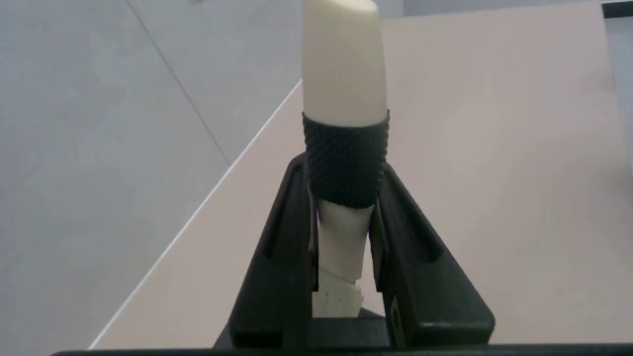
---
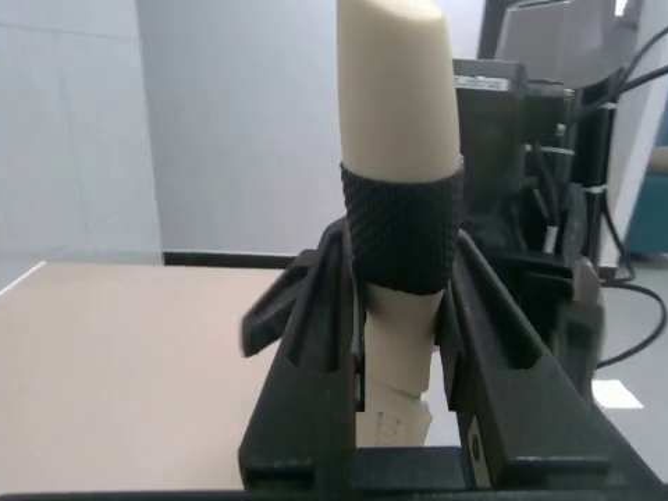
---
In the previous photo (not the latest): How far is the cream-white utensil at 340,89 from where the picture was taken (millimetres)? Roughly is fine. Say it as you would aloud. sixty-five millimetres
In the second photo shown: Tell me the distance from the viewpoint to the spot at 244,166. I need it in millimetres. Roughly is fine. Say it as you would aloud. one thousand nine hundred forty-one millimetres
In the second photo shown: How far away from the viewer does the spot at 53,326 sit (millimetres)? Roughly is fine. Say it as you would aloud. six hundred twenty-eight millimetres
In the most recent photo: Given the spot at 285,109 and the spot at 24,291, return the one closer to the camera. the spot at 24,291
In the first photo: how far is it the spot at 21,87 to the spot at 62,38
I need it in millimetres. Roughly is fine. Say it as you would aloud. sixty-six millimetres
